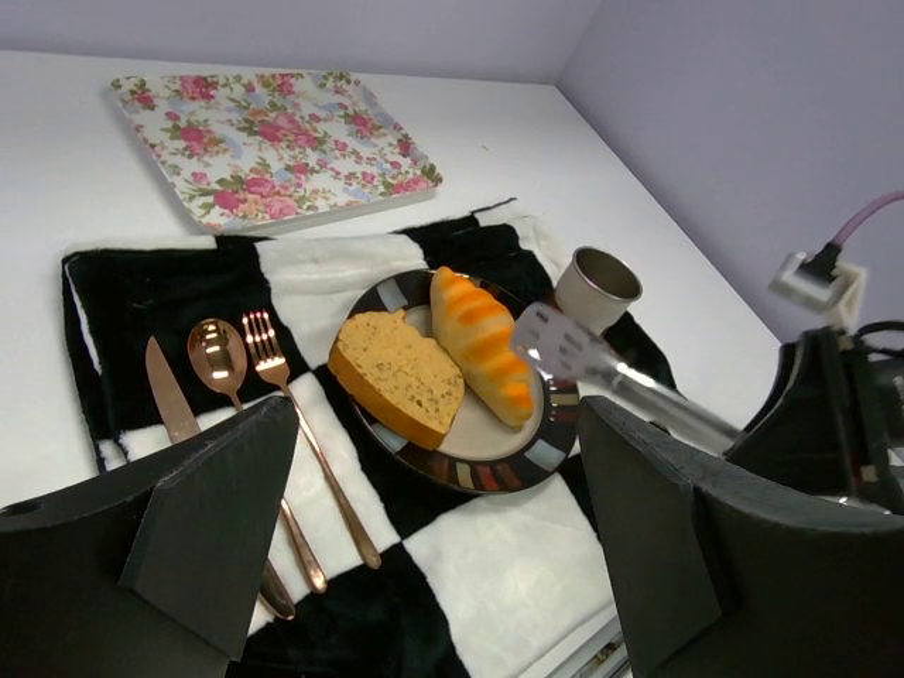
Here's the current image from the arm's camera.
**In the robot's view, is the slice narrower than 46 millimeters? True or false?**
False.

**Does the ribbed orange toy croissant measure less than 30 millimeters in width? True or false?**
False.

